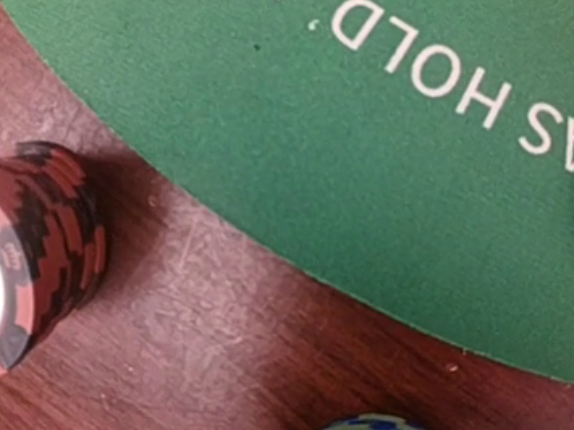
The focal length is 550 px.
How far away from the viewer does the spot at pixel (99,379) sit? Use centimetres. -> About 12.6 cm.
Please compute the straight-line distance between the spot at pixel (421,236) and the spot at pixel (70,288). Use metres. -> About 0.072 m.
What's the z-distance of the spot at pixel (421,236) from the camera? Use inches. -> About 4.2 in.
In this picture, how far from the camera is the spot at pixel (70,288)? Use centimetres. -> About 10.5 cm.
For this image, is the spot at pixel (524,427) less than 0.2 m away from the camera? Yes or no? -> Yes.
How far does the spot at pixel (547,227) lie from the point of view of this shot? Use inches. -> About 4.0 in.
